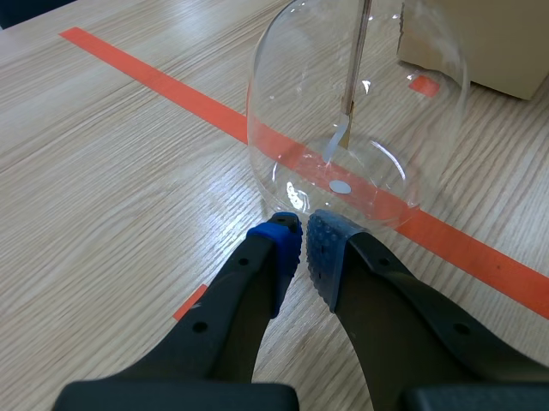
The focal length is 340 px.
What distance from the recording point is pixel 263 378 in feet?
0.439

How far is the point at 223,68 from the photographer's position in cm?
27.1

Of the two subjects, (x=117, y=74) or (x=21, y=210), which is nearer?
(x=21, y=210)

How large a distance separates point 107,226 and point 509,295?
20.1 centimetres

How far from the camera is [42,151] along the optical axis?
224 mm

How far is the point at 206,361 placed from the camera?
0.059 m

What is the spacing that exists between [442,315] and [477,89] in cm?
22.6

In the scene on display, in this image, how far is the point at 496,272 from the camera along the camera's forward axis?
0.154 meters

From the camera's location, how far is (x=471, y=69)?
23.2cm

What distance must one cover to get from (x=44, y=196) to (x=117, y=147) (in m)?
0.052

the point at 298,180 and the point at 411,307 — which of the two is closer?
the point at 411,307

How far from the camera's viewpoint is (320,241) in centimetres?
11.5

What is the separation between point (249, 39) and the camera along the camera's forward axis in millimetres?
297

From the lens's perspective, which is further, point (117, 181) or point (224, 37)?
point (224, 37)

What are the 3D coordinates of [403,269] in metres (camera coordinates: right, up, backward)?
(0.033, -0.015, -0.087)

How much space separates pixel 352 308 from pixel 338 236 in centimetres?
2.2

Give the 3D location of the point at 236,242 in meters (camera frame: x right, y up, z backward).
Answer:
(-0.021, -0.016, -0.172)
